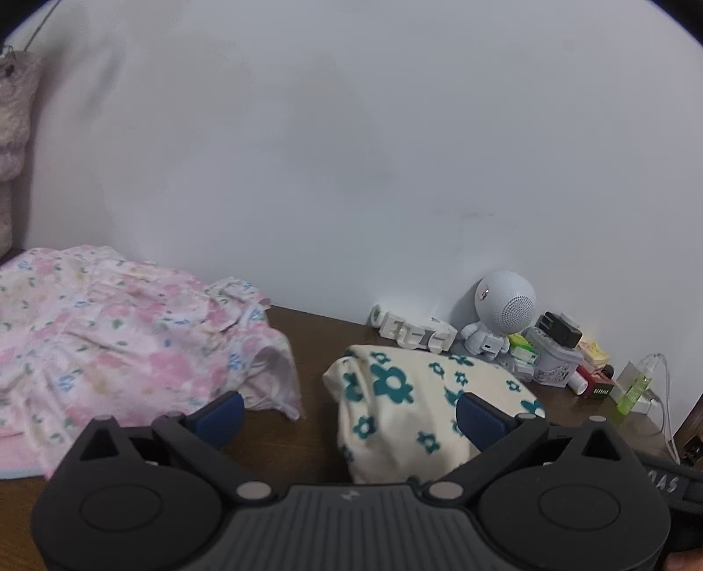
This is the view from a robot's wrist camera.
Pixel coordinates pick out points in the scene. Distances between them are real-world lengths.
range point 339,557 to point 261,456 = 15.7 cm
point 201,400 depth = 16.1 cm
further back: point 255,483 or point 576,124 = point 576,124
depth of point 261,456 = 18.3 cm
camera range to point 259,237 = 33.6 cm
